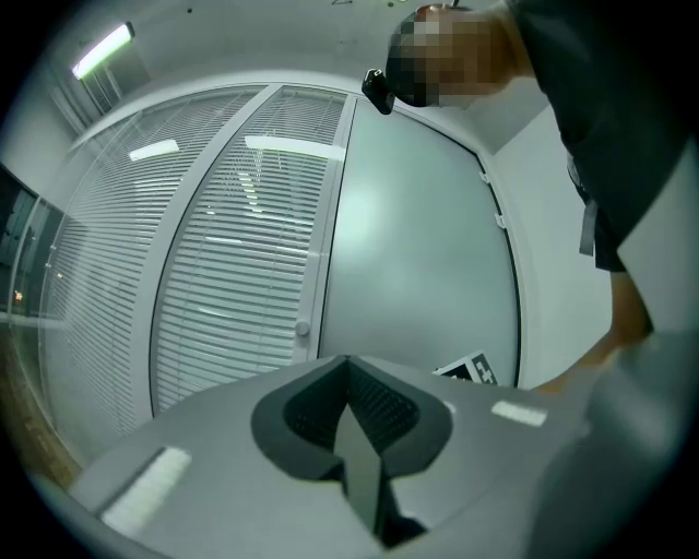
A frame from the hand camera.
Q: Between pixel (484, 168) and pixel (230, 217), which is further from where the shot was taken?
A: pixel (484, 168)
Q: how far away is pixel (343, 284) from the camera in this shot
[cm] Round it.
A: 42 cm
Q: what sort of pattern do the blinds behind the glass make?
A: They make rows of thin horizontal stripes from the slats.
Q: Find how much deeper the door @ (427, 240) is than pixel (369, 290) in this image. [cm] Round it.
A: 8 cm
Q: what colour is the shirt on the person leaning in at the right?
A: The shirt is dark, close to black.
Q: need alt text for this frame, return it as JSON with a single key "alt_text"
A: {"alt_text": "Fisheye view past a dark gripper over a grey surface, with white blinds and a frosted panel behind and a person leaning in from the right."}
Q: What is the distance between the camera and pixel (430, 227)? [cm] Round it.
A: 52 cm
